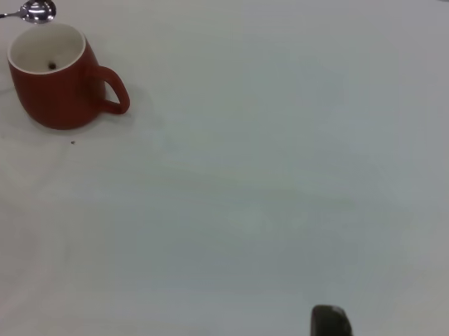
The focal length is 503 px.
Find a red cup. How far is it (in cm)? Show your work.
Position in the image: (57, 87)
Opposite edges: (16, 88), (98, 64)
Apparent size = √((98 − 16)² + (88 − 64)²) = 85 px
Actual size ≈ 8.8 cm
Depth = focal length × actual size ÷ apparent size = 503 × 8.8 ÷ 85 = 52.1 cm
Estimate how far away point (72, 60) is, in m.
0.556
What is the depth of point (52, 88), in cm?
52.0
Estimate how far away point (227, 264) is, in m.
0.503
